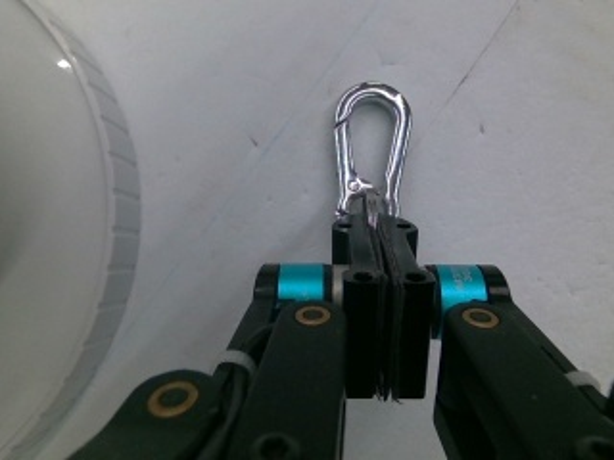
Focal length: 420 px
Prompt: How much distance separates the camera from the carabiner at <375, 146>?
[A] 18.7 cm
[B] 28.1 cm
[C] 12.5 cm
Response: [C] 12.5 cm

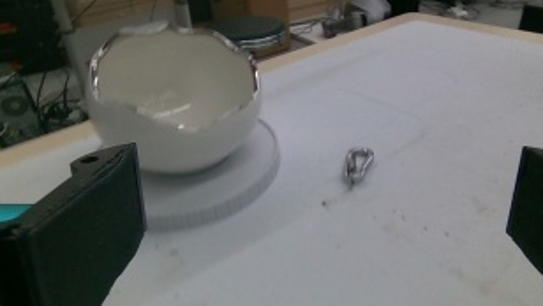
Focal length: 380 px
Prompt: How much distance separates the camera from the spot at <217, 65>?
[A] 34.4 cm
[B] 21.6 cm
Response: [A] 34.4 cm

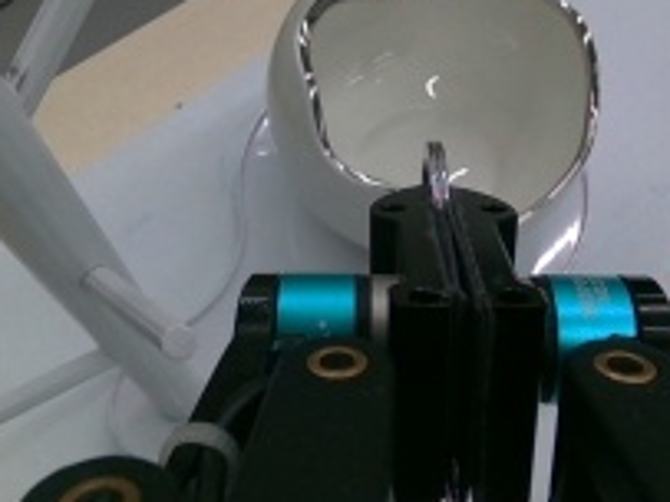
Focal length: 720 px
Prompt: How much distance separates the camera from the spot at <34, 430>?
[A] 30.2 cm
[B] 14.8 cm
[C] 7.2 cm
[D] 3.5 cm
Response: [A] 30.2 cm

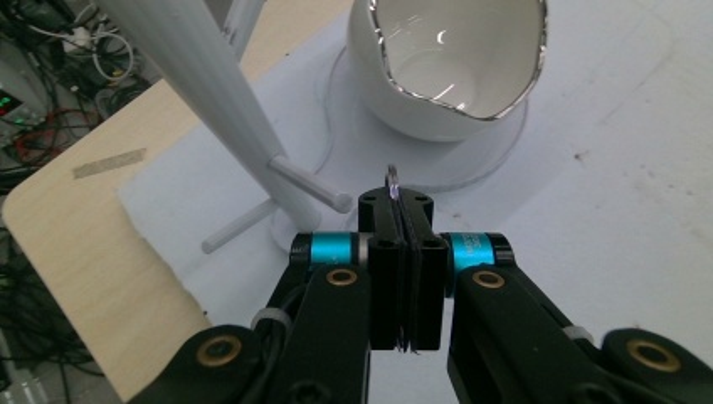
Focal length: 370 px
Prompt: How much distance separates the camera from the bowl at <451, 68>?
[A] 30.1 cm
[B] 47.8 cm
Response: [A] 30.1 cm

